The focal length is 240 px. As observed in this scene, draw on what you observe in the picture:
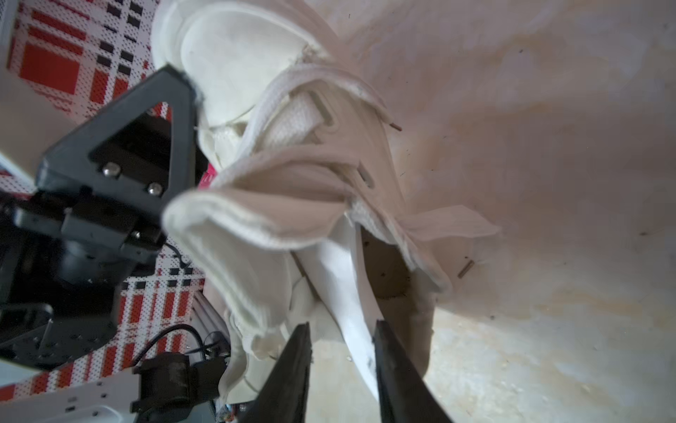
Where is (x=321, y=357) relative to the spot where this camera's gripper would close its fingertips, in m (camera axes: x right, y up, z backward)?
(-0.025, -0.131, -0.212)

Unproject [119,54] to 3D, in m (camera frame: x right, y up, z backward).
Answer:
(-0.511, 0.330, -0.544)

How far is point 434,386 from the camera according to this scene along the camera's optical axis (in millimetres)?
206

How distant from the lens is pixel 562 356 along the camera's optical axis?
153mm

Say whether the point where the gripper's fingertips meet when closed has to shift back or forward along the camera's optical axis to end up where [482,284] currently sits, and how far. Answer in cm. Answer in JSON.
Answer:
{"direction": "forward", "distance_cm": 9.4}

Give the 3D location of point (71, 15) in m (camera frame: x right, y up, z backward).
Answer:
(-0.560, 0.371, -0.490)

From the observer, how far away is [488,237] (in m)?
0.191

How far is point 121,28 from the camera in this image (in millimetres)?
544

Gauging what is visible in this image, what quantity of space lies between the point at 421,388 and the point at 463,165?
0.190 meters

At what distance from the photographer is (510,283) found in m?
0.177

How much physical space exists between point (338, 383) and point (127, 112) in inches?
12.13

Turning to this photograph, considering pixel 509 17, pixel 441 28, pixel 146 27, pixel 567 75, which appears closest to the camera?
pixel 567 75

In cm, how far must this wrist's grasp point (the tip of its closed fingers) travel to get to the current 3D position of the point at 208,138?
12.0

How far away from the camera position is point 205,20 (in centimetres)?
9.7

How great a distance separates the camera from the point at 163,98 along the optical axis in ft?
0.385

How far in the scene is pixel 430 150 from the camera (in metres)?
0.236

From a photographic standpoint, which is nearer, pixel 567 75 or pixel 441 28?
pixel 567 75

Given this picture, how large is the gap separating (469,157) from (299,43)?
0.568ft

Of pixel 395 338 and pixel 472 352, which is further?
pixel 472 352

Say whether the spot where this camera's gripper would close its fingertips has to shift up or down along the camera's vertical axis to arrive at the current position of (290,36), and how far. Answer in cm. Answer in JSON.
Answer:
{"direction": "up", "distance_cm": 11.6}

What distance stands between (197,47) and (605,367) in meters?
0.271

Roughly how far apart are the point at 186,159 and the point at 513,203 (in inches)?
8.92

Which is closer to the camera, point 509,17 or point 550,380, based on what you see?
point 550,380

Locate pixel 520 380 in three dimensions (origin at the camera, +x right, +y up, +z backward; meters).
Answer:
(0.126, -0.113, -0.166)

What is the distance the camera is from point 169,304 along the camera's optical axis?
25.42 inches

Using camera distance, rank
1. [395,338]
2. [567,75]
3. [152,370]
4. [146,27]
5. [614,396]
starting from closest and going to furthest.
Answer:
1. [395,338]
2. [614,396]
3. [567,75]
4. [152,370]
5. [146,27]
